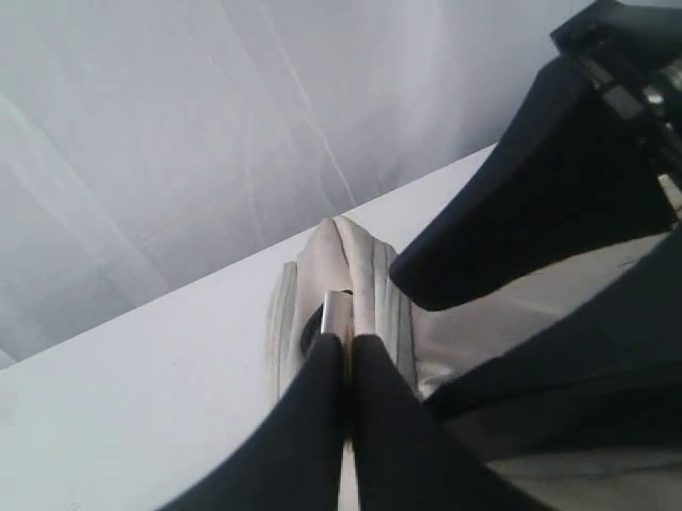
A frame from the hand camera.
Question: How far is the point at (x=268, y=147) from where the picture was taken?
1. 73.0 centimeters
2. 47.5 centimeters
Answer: 1. 73.0 centimeters

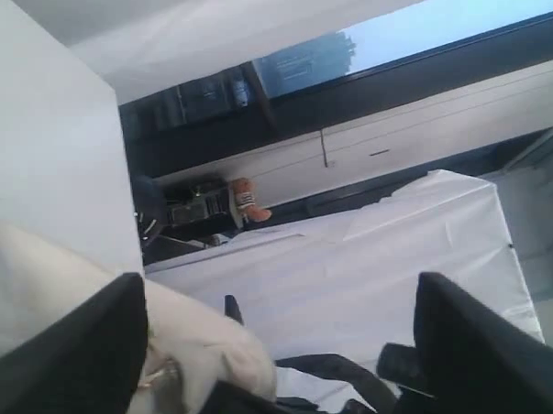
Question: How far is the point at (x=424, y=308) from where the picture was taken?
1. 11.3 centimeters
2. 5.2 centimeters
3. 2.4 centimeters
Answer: 1. 11.3 centimeters

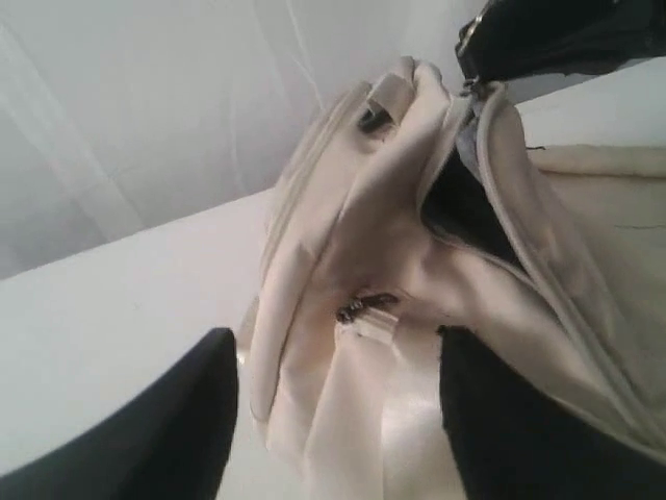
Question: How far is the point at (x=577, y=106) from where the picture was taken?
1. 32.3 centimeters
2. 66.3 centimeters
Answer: 2. 66.3 centimeters

